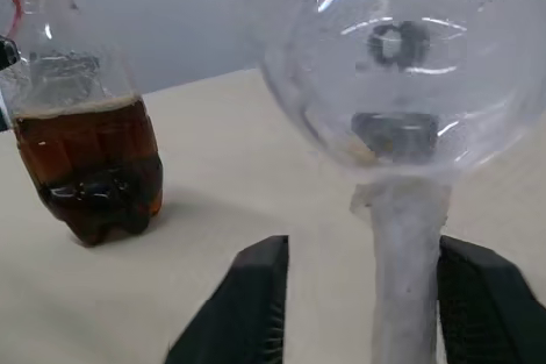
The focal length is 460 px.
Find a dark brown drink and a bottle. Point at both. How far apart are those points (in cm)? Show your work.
Dark brown drink: pixel (92, 161), depth ≈ 27.7 cm
Bottle: pixel (77, 108), depth ≈ 26.9 cm
Gap in the image plane ≈ 3.1 cm
Depth gap = 27.7 − 26.9 = 0.8 cm
Total distance = √(gap in the image plane² + depth gap²) = √(3.1² + 0.8²) = 3.2 cm
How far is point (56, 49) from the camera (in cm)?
26.2
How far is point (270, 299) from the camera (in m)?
0.071
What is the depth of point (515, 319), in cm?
6.5
